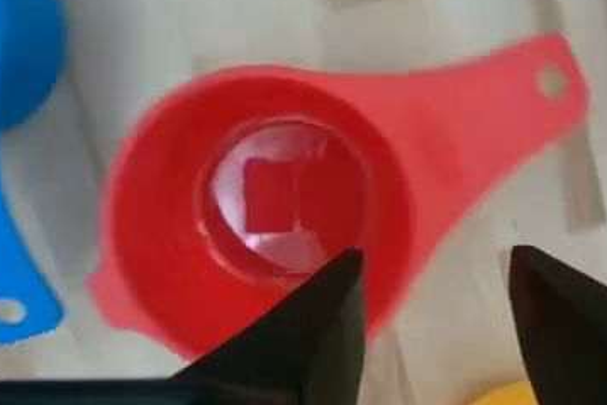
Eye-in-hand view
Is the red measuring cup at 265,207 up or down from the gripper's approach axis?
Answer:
down
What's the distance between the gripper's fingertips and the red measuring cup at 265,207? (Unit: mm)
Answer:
103
